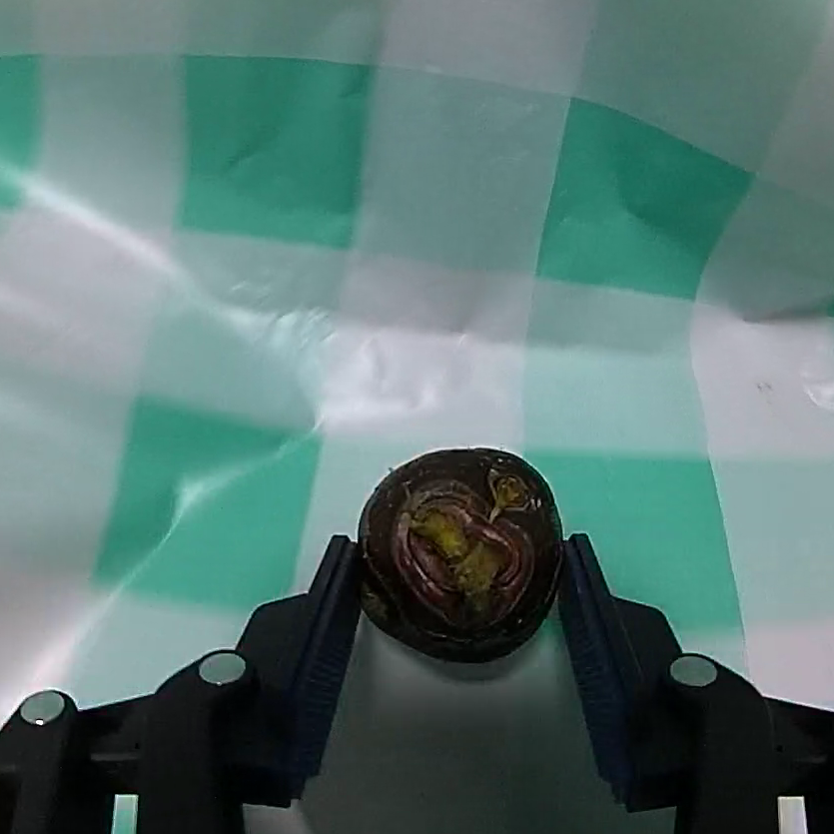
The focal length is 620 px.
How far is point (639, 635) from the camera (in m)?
0.086
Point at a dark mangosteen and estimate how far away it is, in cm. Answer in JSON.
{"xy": [459, 552], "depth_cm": 10.5}
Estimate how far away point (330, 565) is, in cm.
10.6
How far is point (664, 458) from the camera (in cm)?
17.0
